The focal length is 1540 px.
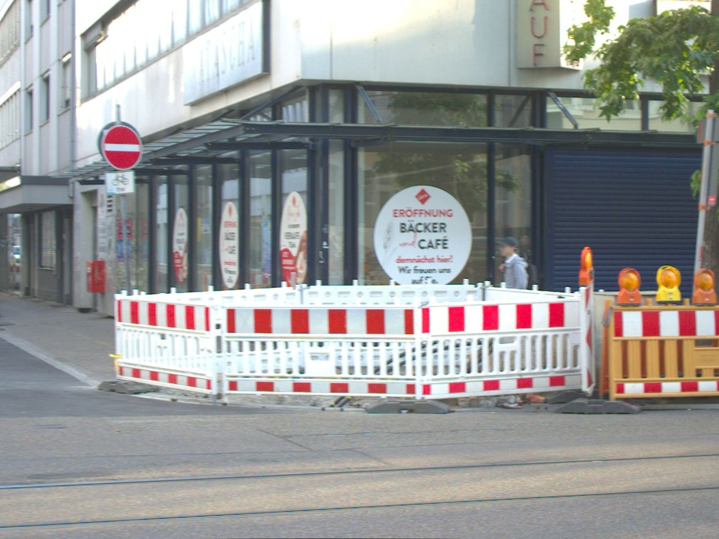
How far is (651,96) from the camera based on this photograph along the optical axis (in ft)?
60.1

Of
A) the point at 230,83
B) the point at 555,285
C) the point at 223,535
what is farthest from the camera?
the point at 230,83

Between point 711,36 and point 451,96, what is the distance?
23.4ft

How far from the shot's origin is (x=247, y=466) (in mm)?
11023

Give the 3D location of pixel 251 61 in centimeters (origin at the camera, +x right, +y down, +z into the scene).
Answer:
(-155, -297, 2209)

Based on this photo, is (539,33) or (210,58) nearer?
(539,33)

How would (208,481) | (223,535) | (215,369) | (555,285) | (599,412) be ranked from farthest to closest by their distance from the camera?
(555,285) > (215,369) > (599,412) > (208,481) > (223,535)

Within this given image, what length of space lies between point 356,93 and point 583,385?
615 centimetres

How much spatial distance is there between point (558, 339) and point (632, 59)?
12.1ft

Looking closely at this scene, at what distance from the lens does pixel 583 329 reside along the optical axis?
15.9m

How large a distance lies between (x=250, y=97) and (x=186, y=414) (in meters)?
8.92

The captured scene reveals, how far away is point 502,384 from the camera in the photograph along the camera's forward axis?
50.9ft

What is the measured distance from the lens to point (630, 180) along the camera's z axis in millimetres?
21687

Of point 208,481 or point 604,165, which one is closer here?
point 208,481

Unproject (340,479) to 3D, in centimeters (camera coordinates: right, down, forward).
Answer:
(-13, 139, 1029)

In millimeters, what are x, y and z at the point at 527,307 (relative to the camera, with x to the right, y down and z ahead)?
(1711, 387, 15680)

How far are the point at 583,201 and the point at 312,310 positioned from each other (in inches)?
274

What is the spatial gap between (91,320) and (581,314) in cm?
1919

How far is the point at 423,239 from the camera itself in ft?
67.8

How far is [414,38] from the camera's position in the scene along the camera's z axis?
66.0ft

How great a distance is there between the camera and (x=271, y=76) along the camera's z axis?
70.0ft

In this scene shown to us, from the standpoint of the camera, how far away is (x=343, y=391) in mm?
15586

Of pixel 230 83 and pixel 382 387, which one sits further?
pixel 230 83
